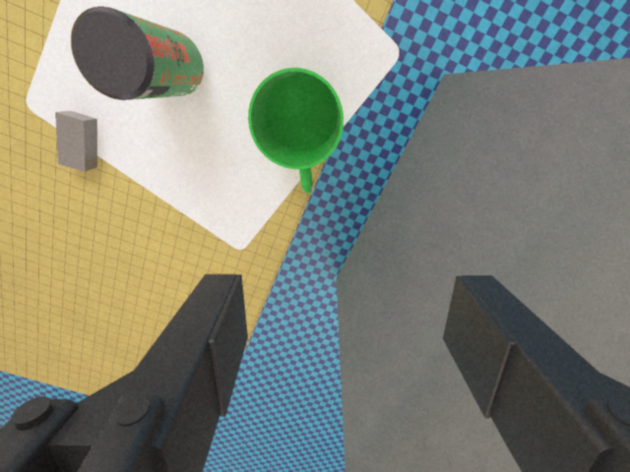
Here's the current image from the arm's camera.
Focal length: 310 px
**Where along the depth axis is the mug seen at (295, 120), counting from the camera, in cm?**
37.6 centimeters

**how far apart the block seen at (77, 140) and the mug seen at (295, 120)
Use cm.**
26.3 centimeters

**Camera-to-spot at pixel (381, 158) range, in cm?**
115.1 centimeters

